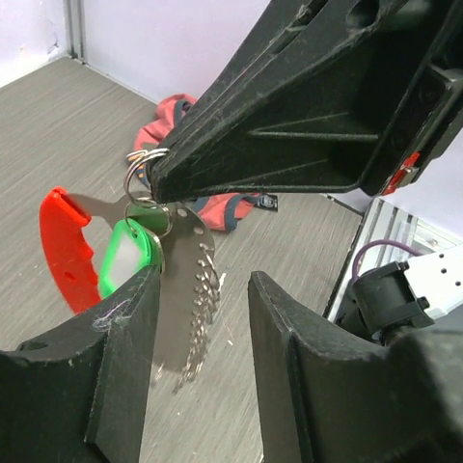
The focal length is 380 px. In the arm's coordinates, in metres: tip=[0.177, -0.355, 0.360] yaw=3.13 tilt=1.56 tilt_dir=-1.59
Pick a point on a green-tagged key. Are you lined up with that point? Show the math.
Green-tagged key: at (134, 248)
Where the gripper would land, going straight down: (202, 276)
Offset right in the image ≈ -0.028 m
Offset up in the image ≈ 0.007 m
Image right, in the arm's axes = (cos(yaw), sin(yaw)) = (cos(3.13), sin(3.13)) = (-1.000, 0.012)
Image up, in the arm's axes = (-sin(yaw), cos(yaw)) = (-0.012, -1.000)
Move = offset right × image right + offset up × image up = -0.028 × (-1.000, 0.012) + 0.007 × (-0.012, -1.000) = (0.028, -0.007) m
Target = tip + move = (0.177, -0.355) + (0.028, -0.007) = (0.205, -0.362) m
Distance to move = √(0.028² + (-0.007)²) = 0.029 m
Lined up (within 0.02 m)? 0.029 ≥ 0.02, so no
